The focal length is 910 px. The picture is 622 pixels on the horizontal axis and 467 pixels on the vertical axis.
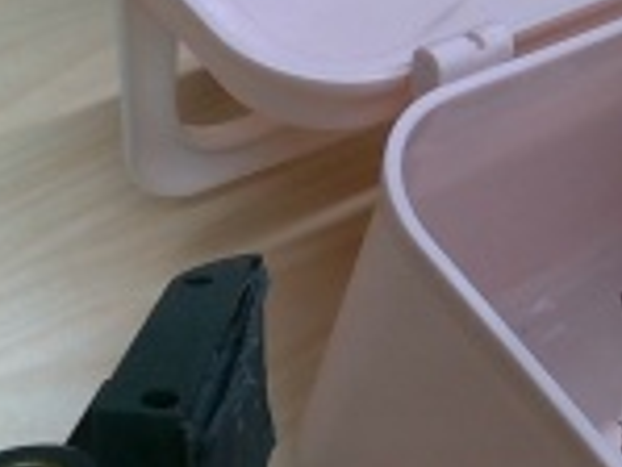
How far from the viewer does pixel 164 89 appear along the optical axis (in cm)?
24.5

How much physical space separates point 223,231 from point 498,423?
6.40 inches

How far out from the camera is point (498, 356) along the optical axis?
0.464 ft

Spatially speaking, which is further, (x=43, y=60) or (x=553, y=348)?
(x=43, y=60)

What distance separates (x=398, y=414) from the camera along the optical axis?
0.598 ft

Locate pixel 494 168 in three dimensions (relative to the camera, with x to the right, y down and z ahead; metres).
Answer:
(0.043, -0.015, 0.209)

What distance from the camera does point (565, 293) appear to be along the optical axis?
30.2 centimetres

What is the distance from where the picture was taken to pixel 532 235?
265 mm

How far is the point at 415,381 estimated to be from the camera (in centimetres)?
17.1

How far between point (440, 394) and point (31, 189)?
0.177 meters

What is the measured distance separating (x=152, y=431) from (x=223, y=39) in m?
0.123

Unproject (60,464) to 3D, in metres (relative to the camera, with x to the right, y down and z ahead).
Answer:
(-0.020, 0.019, 0.073)

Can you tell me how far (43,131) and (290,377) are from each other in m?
0.119

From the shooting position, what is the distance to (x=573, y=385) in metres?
0.282

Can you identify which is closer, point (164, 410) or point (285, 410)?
point (164, 410)

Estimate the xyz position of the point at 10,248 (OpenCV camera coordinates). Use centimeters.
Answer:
(-9.0, 0.5, 28.1)

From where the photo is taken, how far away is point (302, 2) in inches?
9.02

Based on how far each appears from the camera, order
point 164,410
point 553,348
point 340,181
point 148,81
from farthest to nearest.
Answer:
point 340,181, point 553,348, point 148,81, point 164,410

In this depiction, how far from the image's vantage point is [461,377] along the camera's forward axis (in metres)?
0.155

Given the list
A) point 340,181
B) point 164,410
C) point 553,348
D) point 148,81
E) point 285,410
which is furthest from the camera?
point 340,181
